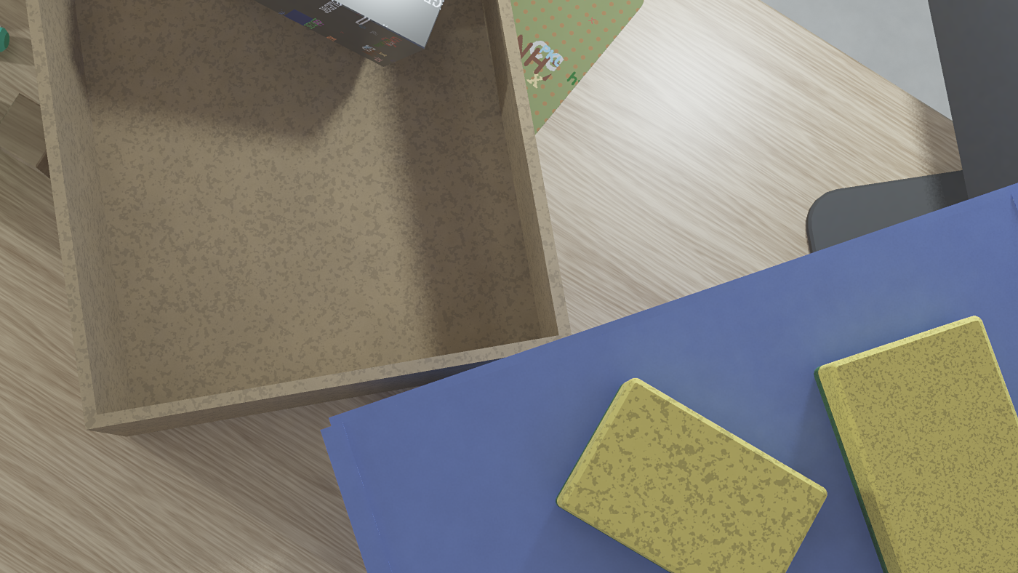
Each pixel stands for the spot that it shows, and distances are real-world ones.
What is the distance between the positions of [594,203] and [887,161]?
216mm

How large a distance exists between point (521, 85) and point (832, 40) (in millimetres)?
1075

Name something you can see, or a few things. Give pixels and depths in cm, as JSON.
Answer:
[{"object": "cube", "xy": [25, 134], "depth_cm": 98.7}]

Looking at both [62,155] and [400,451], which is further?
[62,155]

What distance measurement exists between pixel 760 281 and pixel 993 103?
14.59 inches

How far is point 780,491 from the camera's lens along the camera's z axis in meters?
0.552

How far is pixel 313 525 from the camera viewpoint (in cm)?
99.9

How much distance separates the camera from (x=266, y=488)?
100.1 cm

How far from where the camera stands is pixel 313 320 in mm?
1014

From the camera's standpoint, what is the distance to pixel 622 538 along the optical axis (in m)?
0.547

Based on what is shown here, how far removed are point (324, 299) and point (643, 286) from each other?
0.735 ft

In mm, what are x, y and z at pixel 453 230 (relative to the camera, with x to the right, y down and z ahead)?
(-39, -40, 1028)

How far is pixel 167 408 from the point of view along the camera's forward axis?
885 mm

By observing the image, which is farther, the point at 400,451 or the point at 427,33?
the point at 427,33

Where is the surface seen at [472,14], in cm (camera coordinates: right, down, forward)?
(-2.6, -19.5, 105.0)

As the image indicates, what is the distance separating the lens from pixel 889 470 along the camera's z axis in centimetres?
55.8

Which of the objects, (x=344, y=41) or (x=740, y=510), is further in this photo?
(x=344, y=41)

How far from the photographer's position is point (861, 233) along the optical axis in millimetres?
1037
